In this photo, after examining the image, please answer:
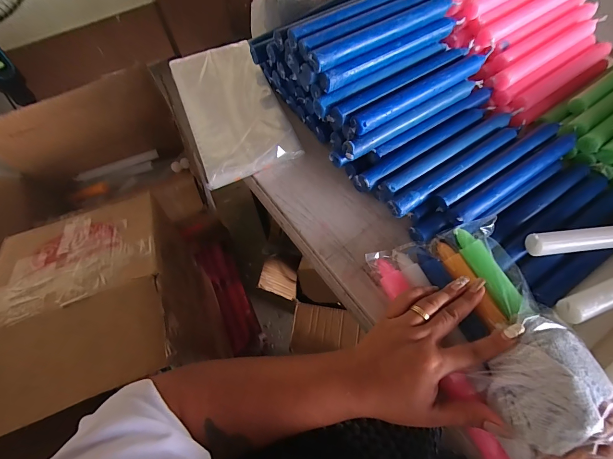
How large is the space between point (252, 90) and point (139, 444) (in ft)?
1.42

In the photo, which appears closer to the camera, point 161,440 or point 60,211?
point 161,440

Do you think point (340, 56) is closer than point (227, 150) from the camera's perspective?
Yes

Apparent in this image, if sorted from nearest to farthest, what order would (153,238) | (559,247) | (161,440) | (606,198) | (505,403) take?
(161,440)
(505,403)
(559,247)
(606,198)
(153,238)

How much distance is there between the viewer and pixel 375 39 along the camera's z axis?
0.34 m

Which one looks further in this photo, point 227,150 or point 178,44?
point 178,44

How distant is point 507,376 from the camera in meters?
0.25

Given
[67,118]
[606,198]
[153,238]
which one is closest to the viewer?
[606,198]

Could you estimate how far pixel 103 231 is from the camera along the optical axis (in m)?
0.52

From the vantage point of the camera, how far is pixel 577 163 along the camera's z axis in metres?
0.38

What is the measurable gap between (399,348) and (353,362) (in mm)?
42

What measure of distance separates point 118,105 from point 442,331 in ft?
2.41

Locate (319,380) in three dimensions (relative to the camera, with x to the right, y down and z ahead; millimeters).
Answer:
(11, 130, 263)

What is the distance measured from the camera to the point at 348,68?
34.0cm

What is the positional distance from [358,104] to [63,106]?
1.965ft

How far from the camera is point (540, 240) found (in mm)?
301

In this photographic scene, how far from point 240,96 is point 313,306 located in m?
0.59

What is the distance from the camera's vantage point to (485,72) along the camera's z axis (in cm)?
42.5

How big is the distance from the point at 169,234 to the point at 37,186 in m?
0.38

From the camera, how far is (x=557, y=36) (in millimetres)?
429

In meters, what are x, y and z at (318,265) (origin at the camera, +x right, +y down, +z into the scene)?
(0.014, 0.042, 0.361)

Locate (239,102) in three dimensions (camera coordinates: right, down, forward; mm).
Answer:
(-97, -186, 444)

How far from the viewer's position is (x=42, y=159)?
662mm
